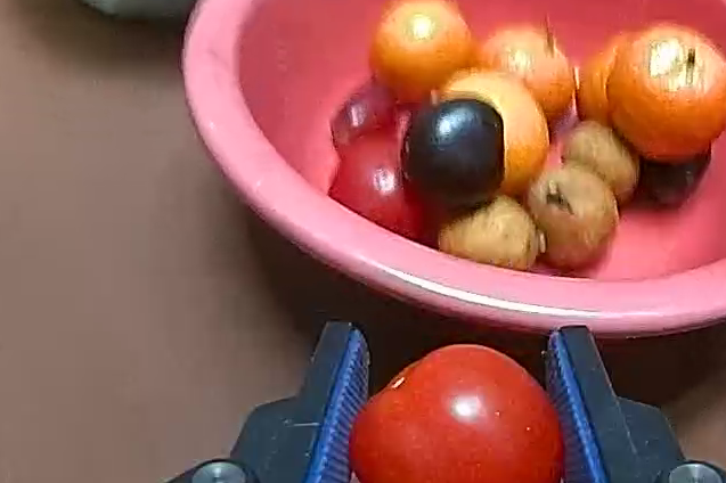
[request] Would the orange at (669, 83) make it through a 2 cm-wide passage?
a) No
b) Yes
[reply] a
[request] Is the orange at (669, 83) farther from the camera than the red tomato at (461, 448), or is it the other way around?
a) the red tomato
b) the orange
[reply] b
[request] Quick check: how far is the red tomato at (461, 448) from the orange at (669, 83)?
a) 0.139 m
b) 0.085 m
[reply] a
